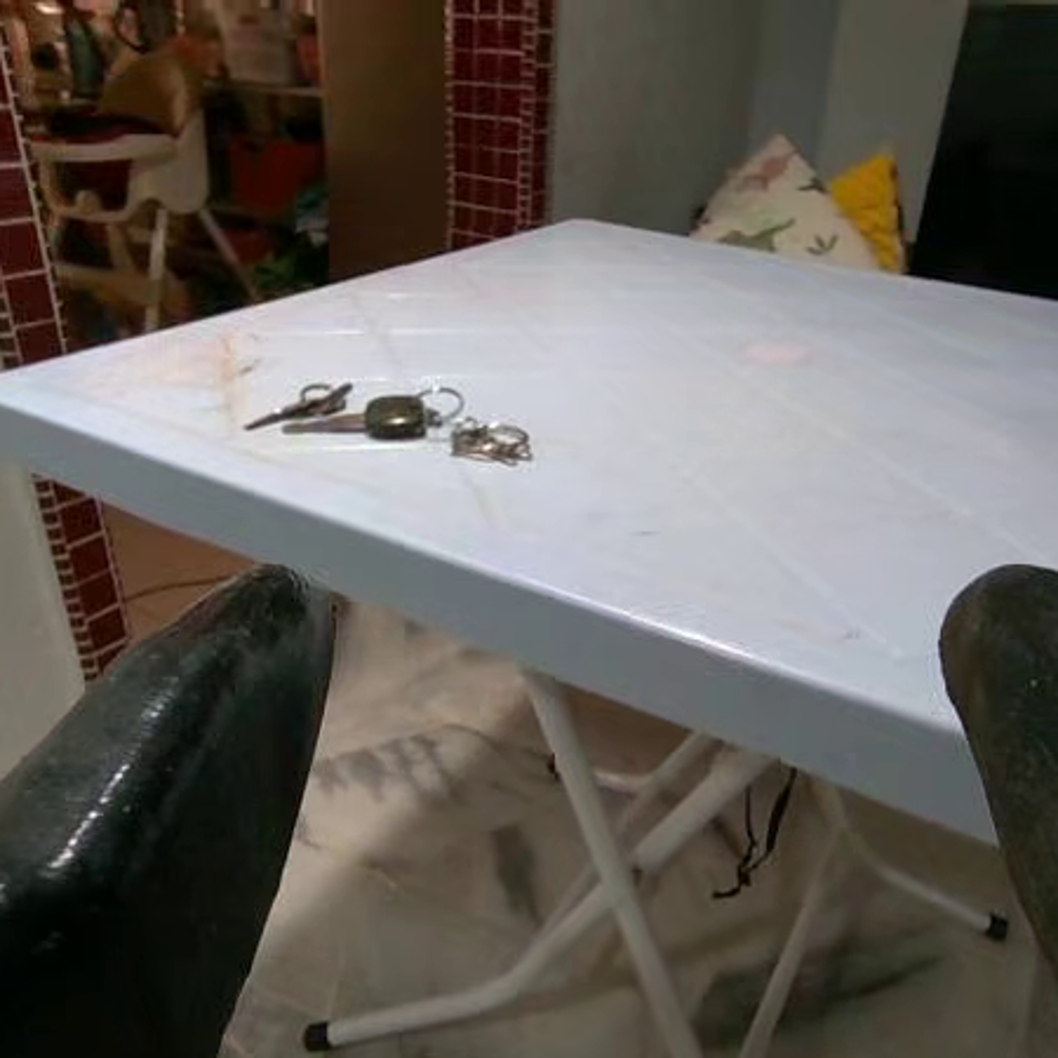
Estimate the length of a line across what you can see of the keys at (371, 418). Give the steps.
Physical span ≈ 6.7 cm
Edges: (318, 418), (440, 418)
Span in pixels = 440 − 318 = 122 px
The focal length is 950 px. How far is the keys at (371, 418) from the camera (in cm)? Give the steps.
Depth = focal length × physical span ÷ span in pixels = 950 × 6.7 ÷ 122 = 52.2 cm
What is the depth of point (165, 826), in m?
0.064
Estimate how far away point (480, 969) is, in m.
1.009
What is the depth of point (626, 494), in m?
0.456
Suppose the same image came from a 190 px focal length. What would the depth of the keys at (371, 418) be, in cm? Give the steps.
Depth = focal length × physical span ÷ span in pixels = 190 × 6.7 ÷ 122 = 10.4 cm
